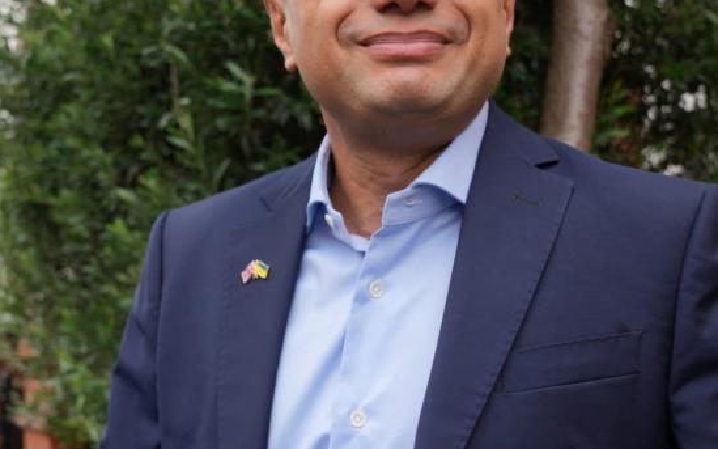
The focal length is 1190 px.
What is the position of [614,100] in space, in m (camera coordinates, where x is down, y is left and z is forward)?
(-0.40, -0.83, 3.83)

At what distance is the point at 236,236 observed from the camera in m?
2.16

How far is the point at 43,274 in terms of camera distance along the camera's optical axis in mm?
4258

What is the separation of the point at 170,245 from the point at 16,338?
9.91 feet

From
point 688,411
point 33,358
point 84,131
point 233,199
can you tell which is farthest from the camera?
point 33,358

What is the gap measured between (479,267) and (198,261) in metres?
0.60

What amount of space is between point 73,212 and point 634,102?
1.91 m

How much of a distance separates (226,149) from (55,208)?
2.52ft

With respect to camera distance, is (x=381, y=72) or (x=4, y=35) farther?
(x=4, y=35)

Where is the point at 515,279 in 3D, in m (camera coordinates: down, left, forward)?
(0.08, -0.24, 1.80)

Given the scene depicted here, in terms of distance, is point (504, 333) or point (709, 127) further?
point (709, 127)

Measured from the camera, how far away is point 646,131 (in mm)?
4088

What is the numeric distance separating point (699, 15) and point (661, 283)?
2.45 meters

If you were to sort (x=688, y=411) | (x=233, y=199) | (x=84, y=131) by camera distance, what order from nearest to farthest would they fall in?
1. (x=688, y=411)
2. (x=233, y=199)
3. (x=84, y=131)

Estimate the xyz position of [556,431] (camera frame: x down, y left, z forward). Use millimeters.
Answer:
(292, -280, 1699)

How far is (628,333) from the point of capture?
172cm

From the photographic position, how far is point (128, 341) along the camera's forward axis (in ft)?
7.36

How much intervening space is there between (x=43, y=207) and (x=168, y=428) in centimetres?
244

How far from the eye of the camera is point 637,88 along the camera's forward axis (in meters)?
4.05

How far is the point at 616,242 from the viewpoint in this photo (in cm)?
179

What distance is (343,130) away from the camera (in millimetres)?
2000

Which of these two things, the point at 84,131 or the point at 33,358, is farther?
the point at 33,358

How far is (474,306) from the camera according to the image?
5.87 feet
